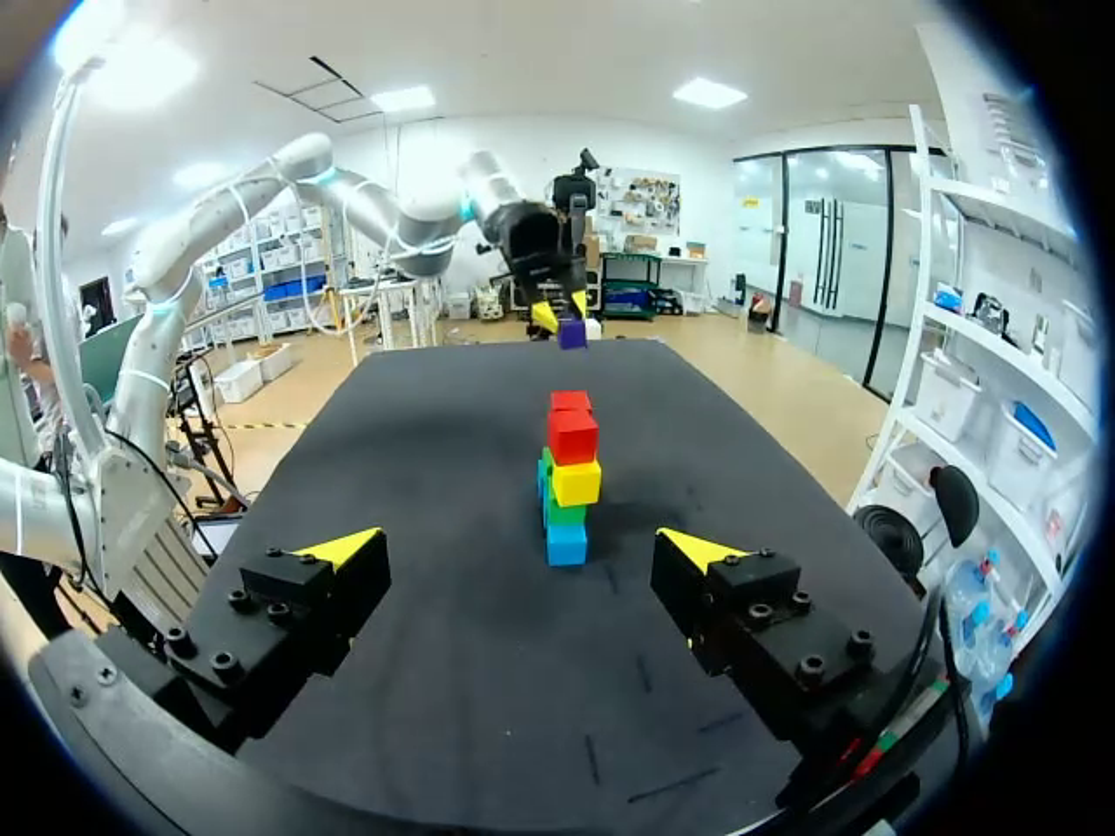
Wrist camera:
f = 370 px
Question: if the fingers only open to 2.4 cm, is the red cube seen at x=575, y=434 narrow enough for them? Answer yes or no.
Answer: no

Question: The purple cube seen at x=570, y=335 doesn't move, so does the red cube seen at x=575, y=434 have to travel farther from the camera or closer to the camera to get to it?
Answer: farther

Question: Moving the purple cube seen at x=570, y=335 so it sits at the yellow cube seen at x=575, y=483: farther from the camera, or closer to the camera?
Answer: closer

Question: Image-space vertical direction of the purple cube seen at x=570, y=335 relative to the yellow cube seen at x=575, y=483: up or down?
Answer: up

